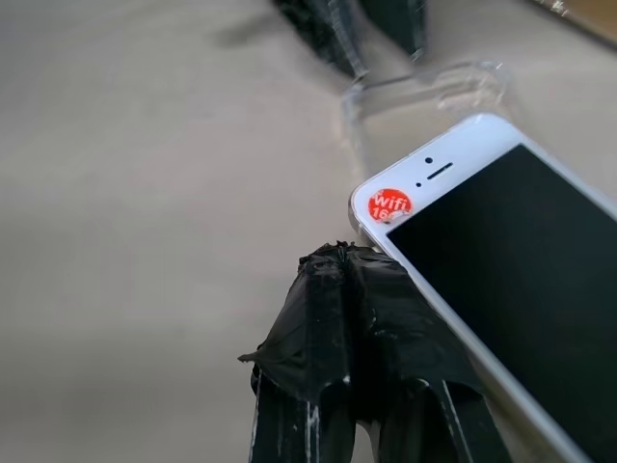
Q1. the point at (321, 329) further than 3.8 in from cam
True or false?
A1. False.

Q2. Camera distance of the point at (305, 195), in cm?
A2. About 12.0 cm.

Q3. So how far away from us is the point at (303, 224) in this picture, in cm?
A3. About 11.6 cm.

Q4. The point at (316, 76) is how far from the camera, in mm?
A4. About 144 mm.

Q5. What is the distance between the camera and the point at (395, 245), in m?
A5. About 0.106 m.

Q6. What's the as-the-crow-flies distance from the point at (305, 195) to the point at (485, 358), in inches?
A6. About 2.6 in.

